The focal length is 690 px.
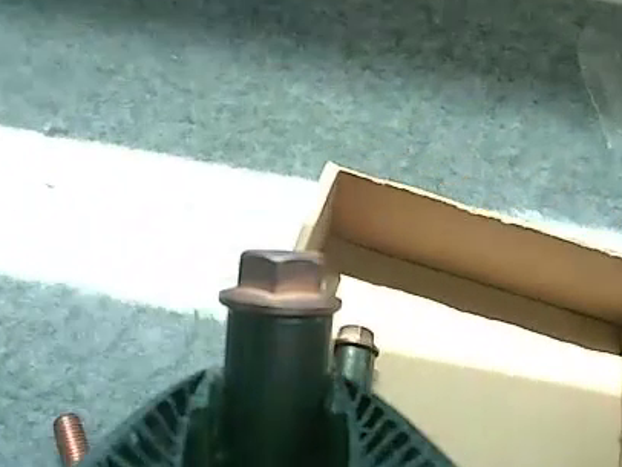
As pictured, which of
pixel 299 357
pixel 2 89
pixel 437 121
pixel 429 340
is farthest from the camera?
pixel 437 121

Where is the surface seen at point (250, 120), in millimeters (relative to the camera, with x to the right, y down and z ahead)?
(-30, -56, 346)

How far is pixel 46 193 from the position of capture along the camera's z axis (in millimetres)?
306

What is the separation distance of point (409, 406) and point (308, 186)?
0.374 ft

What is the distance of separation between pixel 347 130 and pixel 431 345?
0.397ft

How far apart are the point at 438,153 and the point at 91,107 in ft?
0.565

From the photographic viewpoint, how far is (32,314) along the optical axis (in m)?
0.274

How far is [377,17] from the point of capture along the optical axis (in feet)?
1.314

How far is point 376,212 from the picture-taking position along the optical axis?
0.287m

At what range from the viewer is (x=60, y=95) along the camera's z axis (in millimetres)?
338

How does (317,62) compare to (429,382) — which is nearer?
(429,382)

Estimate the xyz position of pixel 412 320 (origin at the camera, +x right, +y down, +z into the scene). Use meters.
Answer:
(0.044, 0.037, 0.294)

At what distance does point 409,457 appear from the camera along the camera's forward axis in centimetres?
10.1

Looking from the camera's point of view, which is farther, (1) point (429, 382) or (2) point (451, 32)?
(2) point (451, 32)

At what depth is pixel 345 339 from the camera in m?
0.265

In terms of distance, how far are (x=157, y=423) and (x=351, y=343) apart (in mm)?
162

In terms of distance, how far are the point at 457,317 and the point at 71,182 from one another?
7.13 inches

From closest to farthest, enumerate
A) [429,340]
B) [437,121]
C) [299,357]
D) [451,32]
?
[299,357] → [429,340] → [437,121] → [451,32]

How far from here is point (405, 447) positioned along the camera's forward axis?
0.101 meters

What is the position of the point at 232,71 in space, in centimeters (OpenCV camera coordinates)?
(-4.1, -8.4, 36.3)

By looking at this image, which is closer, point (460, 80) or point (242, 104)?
point (242, 104)

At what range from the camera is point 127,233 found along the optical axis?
30.0 centimetres

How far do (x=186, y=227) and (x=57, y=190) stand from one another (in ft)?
0.195
